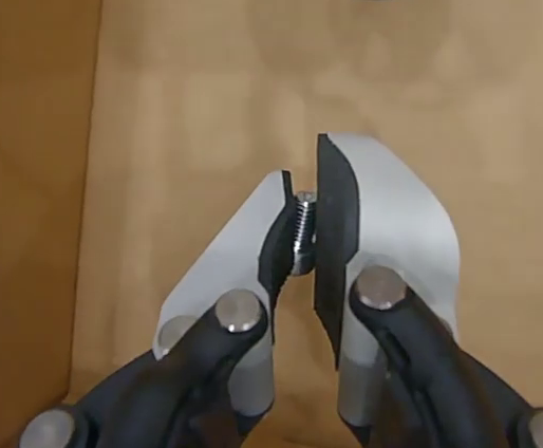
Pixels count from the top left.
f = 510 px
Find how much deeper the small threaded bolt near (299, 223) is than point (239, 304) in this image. ~2.9 cm
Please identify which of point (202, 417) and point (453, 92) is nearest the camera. point (202, 417)
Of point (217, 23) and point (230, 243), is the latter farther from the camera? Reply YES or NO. NO
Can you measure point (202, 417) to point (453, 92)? ~11.6 cm
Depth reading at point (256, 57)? ~15.3 cm
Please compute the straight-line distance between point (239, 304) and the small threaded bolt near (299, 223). ~3.4 cm
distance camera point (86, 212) ~17.0 cm
